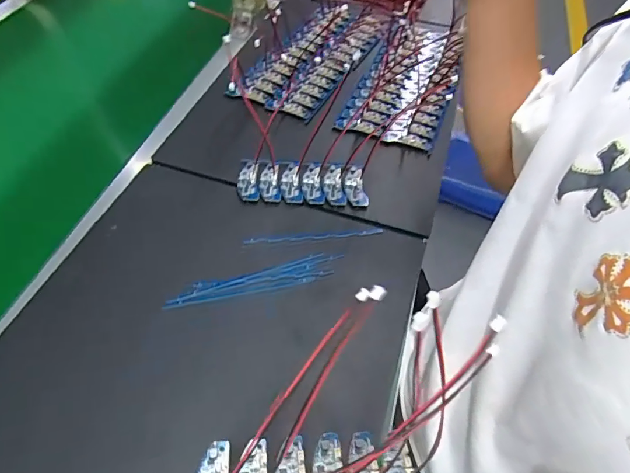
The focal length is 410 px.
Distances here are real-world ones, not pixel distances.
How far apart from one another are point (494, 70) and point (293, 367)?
34.0 centimetres

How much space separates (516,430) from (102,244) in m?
0.455

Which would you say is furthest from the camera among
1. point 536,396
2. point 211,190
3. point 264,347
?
point 211,190

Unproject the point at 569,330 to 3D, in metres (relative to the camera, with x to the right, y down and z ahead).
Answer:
(0.181, 0.066, 0.290)

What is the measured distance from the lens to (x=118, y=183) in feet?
1.688

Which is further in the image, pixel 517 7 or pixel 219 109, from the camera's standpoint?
pixel 219 109

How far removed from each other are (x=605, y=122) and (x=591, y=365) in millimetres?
160

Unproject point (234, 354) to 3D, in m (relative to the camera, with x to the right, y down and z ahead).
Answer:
(-0.078, 0.114, 0.397)

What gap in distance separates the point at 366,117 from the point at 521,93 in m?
0.219

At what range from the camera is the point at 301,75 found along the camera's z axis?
2.077ft

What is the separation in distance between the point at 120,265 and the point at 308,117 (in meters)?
0.317

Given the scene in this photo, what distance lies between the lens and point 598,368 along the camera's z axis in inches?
10.05

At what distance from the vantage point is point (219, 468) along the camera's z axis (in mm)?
278

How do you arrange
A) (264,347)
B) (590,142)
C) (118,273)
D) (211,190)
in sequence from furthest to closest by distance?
(211,190) → (118,273) → (264,347) → (590,142)

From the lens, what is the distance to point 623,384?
9.29 inches

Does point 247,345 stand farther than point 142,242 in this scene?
No

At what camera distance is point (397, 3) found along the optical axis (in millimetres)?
760

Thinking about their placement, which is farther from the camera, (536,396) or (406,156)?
(406,156)

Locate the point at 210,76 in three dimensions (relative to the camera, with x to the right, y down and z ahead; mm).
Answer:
(-162, -249, 636)

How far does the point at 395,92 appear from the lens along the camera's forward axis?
61.8 centimetres

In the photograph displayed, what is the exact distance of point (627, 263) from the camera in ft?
0.766

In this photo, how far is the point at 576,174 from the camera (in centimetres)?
28.6

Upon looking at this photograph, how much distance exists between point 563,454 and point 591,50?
30.9cm
